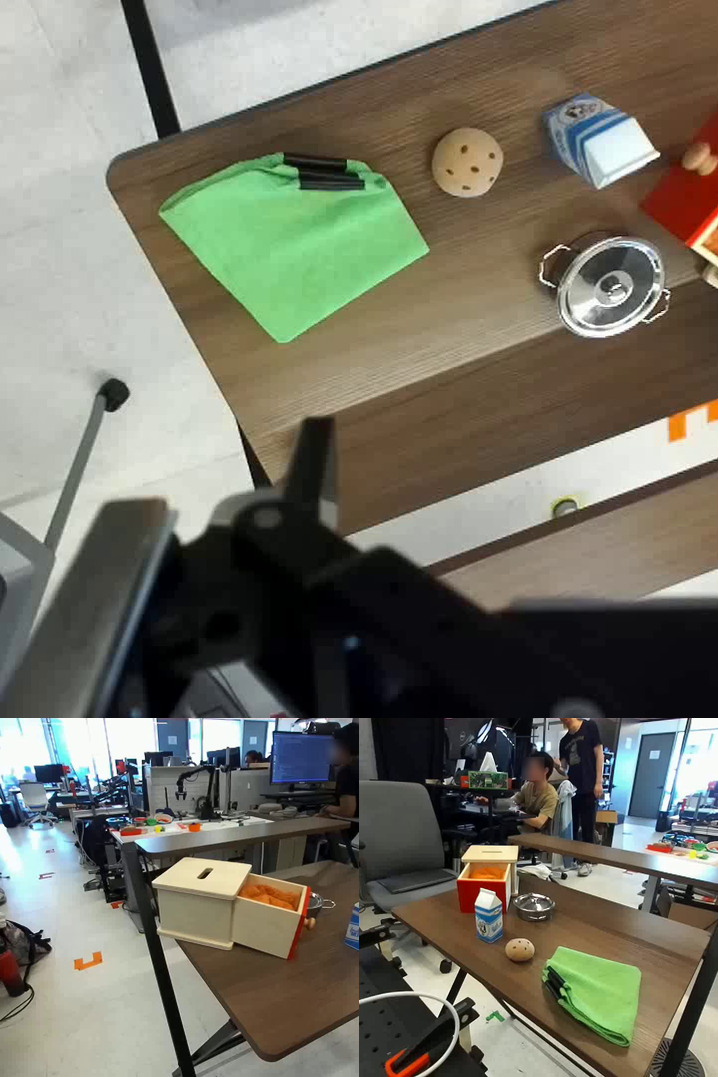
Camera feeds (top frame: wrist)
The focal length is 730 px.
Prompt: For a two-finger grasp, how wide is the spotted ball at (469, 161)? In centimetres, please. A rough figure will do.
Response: approximately 5 cm

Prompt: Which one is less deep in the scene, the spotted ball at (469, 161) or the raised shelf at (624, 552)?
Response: the spotted ball

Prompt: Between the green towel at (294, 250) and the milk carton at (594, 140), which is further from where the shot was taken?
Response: the green towel

